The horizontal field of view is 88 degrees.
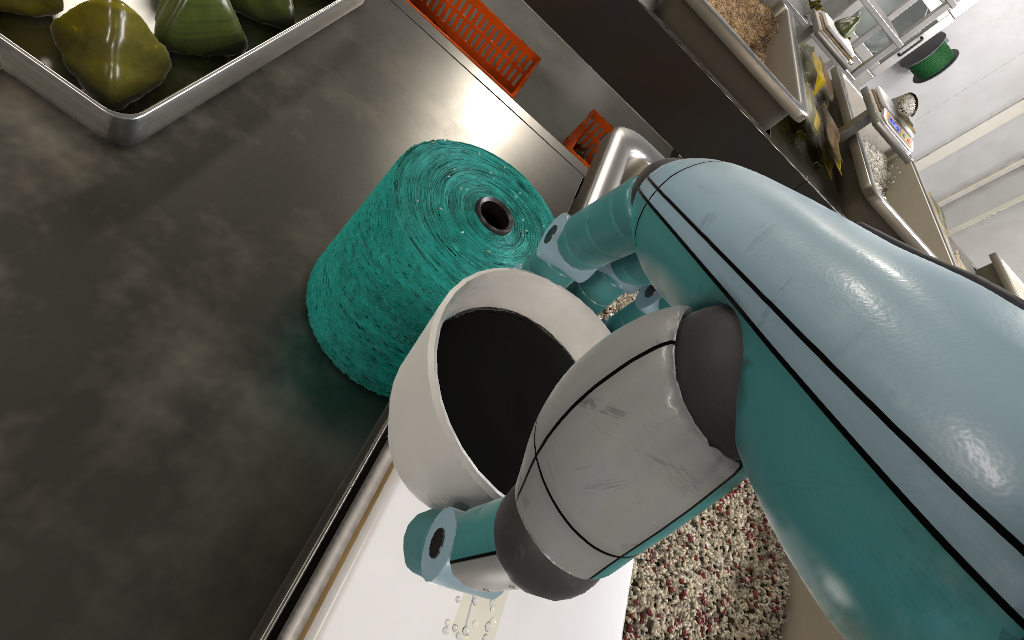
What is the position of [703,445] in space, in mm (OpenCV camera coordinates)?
(30, 20, 84)

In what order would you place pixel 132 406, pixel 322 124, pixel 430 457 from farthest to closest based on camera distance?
pixel 322 124, pixel 132 406, pixel 430 457

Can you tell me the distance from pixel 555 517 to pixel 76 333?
1.244 feet

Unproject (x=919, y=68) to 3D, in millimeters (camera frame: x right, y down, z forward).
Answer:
(3369, -2079, 4419)

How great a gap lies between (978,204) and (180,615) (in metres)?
6.661

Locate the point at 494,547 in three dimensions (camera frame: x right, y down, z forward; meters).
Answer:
(-0.004, 0.052, 0.122)

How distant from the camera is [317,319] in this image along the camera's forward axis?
0.428m

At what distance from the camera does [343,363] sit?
1.408ft

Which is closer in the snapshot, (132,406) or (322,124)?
(132,406)

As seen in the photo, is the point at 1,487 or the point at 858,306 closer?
the point at 858,306

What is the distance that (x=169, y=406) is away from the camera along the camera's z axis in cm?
35.7

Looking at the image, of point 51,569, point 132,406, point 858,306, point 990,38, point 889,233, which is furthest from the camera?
point 990,38

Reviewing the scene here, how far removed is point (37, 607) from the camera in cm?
28.2

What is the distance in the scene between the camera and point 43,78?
1.244 ft

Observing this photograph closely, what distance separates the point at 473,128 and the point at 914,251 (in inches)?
26.10

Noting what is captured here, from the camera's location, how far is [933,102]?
4810 millimetres

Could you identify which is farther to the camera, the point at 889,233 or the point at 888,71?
the point at 888,71

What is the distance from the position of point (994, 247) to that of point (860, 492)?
6154mm

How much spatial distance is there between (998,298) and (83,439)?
0.417 meters

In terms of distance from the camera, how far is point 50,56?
16.15 inches

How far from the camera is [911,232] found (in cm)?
153.5

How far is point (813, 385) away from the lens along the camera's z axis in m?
0.067

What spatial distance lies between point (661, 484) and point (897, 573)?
0.121ft
